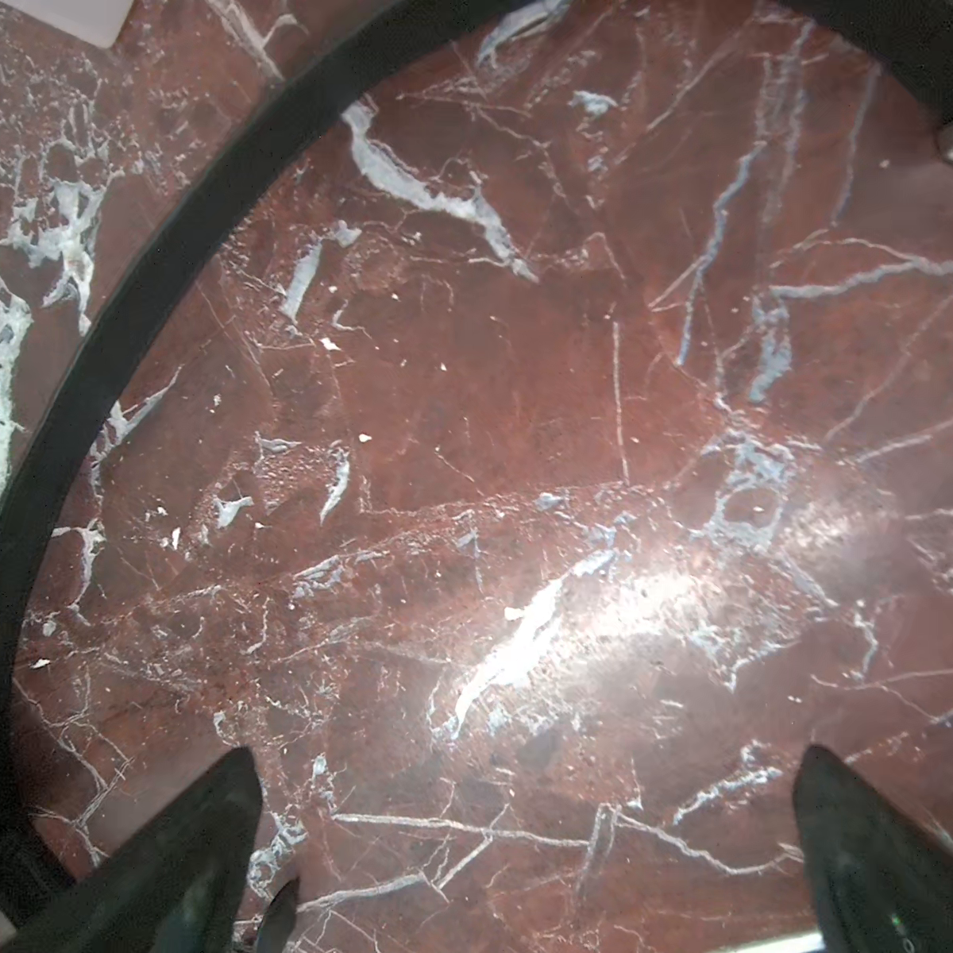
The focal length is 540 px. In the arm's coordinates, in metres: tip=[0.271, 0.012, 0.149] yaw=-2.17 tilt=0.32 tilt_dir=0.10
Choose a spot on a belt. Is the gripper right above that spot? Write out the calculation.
Belt: at (47, 462)
Spot straight below the gripper: (594, 521)
Offset right in the picture: about -0.279 m
Offset up in the picture: about 0.012 m
Picture right, in the arm's axes = (cos(yaw), sin(yaw)) = (cos(-2.17), sin(-2.17)) = (-0.564, -0.826)
Picture up, in the arm's axes = (-sin(yaw), cos(yaw)) = (0.826, -0.564)
Move = offset right * picture right + offset up * picture up = -0.279 * (-0.564, -0.826) + 0.012 * (0.826, -0.564) = (0.167, 0.224) m
Target = tip + move = (0.271, 0.012) + (0.167, 0.224) = (0.438, 0.236) m
Distance to move = sqrt(0.167^2 + 0.224^2) = 0.279 m
Lined up (within 0.02 m)? 0.279 >= 0.02, so no
